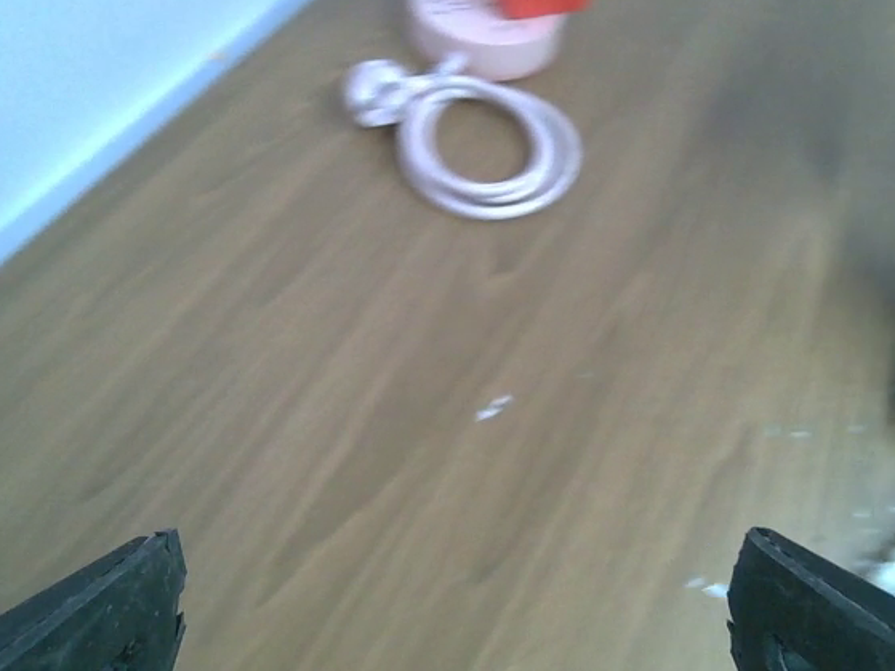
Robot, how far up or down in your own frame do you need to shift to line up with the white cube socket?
3.7 inches up.
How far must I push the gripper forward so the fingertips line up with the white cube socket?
About 15.2 inches.
